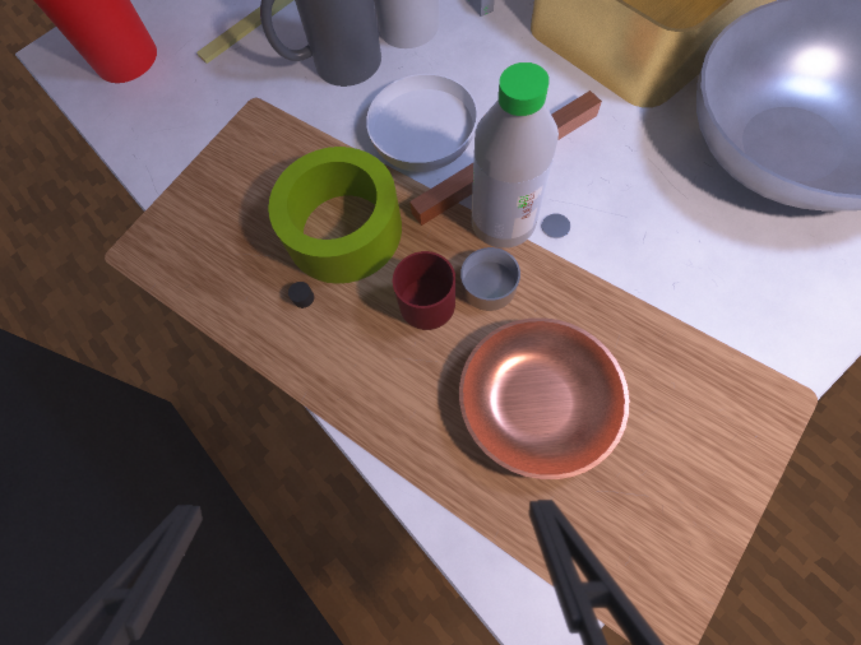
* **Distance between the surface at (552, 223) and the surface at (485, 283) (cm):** 8 cm
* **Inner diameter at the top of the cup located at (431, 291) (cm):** 4 cm
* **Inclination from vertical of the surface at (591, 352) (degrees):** 39 deg
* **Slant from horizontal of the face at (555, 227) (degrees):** 0 deg
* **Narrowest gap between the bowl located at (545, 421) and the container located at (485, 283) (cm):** 2 cm
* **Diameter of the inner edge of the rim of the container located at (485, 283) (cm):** 4 cm
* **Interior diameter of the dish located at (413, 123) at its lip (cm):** 10 cm
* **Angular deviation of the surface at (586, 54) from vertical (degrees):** 0 deg
